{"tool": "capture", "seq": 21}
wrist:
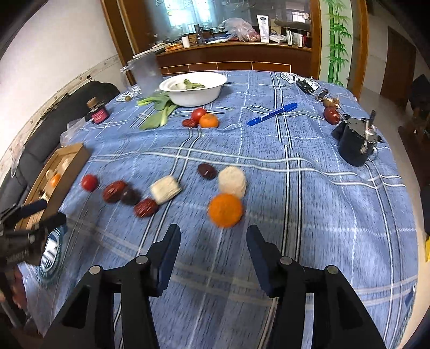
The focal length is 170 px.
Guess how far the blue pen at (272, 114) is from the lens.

272 mm

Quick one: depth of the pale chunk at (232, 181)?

170 mm

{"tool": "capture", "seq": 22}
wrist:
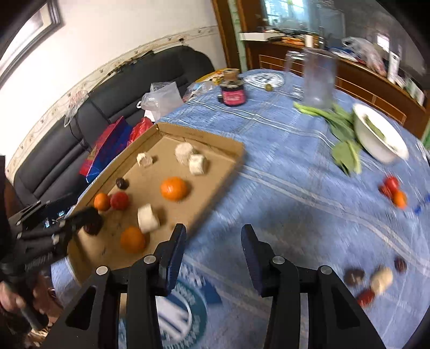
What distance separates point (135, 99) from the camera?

877 mm

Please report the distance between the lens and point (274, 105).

335 mm

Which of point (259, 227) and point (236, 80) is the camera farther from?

point (236, 80)

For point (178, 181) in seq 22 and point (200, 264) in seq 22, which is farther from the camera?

point (178, 181) in seq 22

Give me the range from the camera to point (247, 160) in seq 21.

220 mm

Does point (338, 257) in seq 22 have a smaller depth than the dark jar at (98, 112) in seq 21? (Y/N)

Y

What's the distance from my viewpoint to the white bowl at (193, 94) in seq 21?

290 mm

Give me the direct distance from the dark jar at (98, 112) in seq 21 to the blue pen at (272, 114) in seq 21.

502 mm

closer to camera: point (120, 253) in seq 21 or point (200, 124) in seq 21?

point (120, 253) in seq 21

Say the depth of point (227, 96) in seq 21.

342 mm

